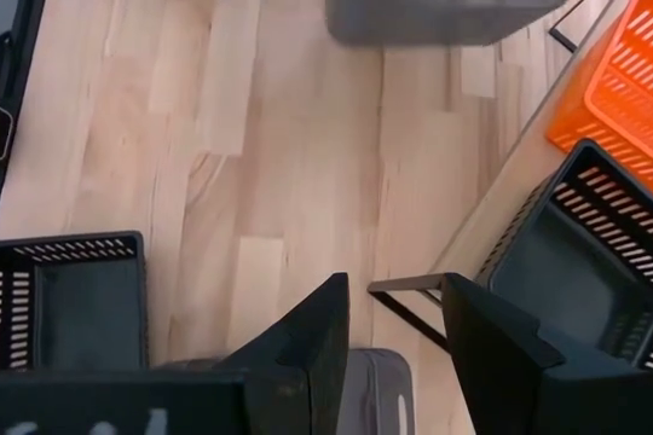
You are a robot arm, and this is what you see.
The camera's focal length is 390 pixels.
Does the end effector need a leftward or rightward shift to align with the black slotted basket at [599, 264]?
I'm going with right.
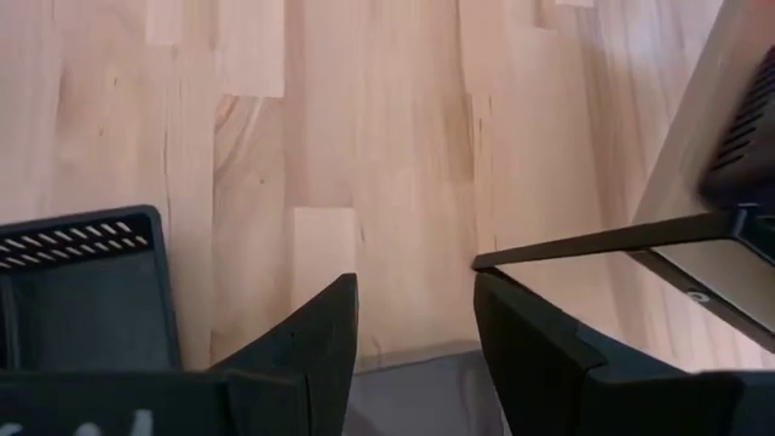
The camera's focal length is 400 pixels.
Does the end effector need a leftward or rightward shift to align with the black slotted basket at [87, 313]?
I'm going with left.
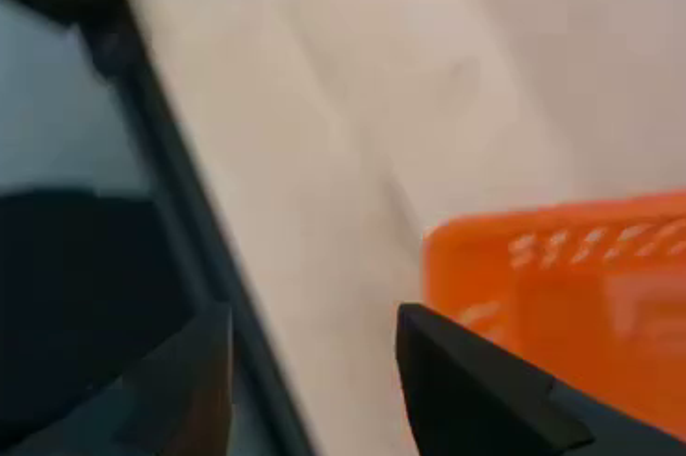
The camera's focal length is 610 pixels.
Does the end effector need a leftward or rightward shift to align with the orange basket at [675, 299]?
I'm going with right.
